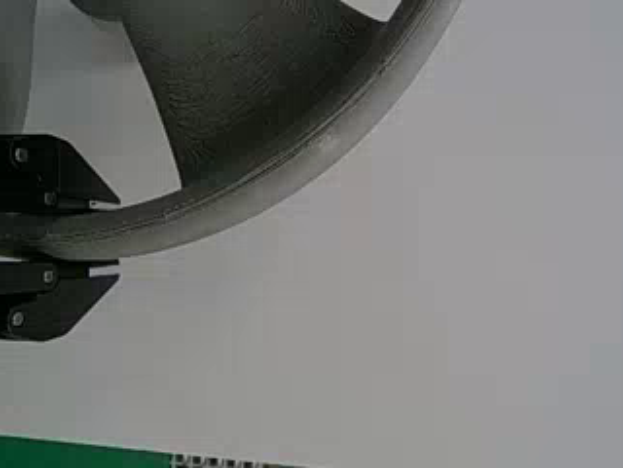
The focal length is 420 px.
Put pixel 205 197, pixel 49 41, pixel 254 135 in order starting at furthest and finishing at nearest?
pixel 49 41
pixel 254 135
pixel 205 197

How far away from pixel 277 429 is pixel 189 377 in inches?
2.73

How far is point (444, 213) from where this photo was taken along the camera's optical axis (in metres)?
0.283

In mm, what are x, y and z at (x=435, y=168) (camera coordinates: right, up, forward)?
(81, 43, 282)

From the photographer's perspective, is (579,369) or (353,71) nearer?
(353,71)

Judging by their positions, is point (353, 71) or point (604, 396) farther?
point (604, 396)

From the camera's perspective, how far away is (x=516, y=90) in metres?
0.282

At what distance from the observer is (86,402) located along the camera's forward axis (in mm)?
278

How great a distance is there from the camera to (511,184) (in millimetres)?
284

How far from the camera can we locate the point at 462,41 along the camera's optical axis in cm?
28.1

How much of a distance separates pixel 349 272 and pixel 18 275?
0.206 m

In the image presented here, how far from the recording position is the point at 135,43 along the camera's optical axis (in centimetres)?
13.6

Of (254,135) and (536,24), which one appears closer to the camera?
(254,135)

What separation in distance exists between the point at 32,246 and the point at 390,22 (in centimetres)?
12.0

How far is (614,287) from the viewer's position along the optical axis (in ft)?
0.941

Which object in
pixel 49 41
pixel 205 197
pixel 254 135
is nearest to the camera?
pixel 205 197

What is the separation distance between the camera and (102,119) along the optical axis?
0.900 ft

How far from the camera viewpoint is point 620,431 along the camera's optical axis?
0.947ft

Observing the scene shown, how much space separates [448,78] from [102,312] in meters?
0.280

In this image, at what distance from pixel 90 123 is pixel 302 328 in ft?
0.650

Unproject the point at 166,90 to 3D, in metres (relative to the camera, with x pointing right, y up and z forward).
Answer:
(-0.048, 0.047, 0.137)

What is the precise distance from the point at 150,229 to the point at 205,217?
0.61 inches

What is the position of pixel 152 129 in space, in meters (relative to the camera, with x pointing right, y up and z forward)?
(-0.106, 0.070, 0.276)
